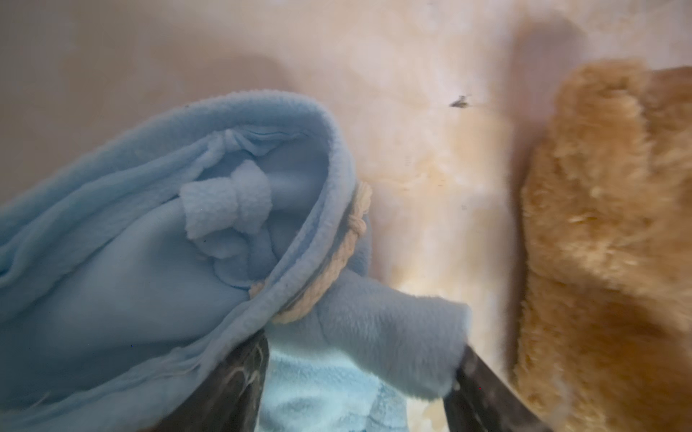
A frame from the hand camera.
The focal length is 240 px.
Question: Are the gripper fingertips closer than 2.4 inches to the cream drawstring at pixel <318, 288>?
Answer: Yes.

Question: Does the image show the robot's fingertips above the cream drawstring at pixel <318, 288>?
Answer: No.

